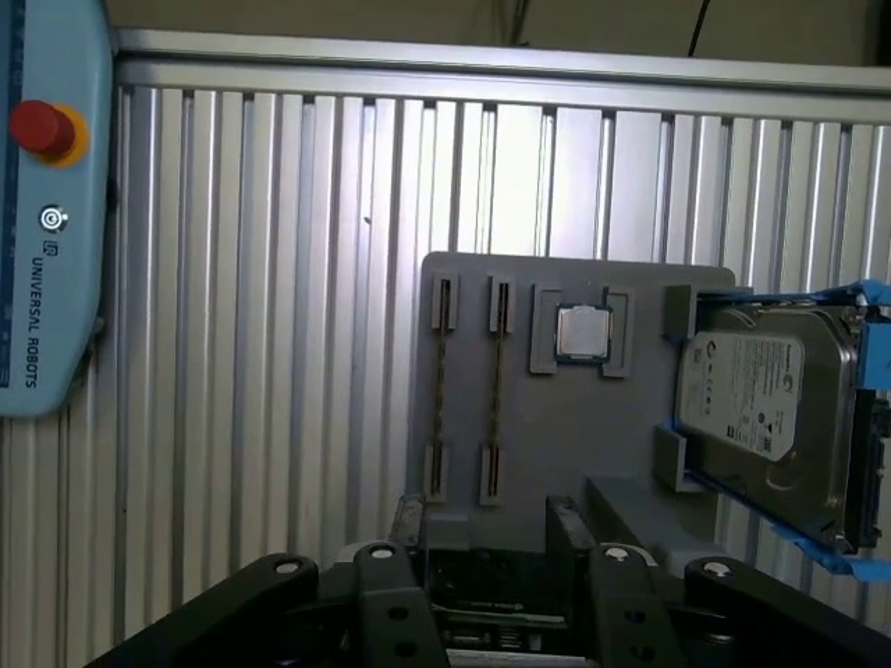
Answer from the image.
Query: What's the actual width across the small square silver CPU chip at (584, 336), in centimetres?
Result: 3.3 cm
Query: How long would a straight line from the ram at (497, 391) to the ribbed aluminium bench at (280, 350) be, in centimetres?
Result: 14.7 cm
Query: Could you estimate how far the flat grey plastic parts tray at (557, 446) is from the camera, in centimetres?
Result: 36.4 cm
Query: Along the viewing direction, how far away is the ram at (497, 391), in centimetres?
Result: 35.8 cm
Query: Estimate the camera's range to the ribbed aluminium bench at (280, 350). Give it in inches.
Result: 14.4 in
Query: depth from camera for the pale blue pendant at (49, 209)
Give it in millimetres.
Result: 324 mm
